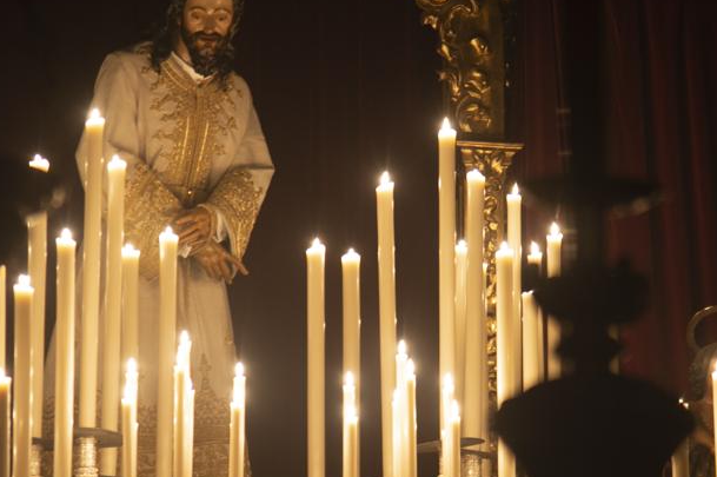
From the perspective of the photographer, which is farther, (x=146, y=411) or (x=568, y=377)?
(x=146, y=411)

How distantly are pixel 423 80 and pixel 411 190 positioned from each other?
0.31m

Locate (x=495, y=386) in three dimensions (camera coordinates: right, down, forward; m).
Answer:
(0.36, 0.39, 5.50)

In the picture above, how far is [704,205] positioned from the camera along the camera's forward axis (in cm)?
581

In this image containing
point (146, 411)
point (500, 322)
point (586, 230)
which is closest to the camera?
point (586, 230)

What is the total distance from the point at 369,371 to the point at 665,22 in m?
1.31

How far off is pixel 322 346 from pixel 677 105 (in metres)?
2.03

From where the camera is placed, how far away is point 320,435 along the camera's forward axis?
409cm

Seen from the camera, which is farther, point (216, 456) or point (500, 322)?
point (216, 456)

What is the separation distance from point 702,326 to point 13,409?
247 cm

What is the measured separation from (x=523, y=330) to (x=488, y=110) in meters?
1.43

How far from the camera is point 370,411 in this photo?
5.63 metres

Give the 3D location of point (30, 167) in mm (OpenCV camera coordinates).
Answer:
(-301, -65, 1905)

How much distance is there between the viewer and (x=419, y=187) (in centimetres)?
568

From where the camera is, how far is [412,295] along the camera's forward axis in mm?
5642

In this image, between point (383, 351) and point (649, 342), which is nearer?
point (383, 351)

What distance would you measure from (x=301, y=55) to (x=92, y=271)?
189 centimetres

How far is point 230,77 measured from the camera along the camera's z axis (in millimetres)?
5637

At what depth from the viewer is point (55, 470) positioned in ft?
11.9

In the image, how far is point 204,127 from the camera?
5.57 m

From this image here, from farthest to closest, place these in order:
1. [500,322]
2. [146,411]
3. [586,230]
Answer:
[146,411]
[500,322]
[586,230]

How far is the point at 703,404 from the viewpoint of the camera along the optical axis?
17.7ft

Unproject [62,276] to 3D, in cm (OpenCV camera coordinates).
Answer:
(-59, 7, 414)
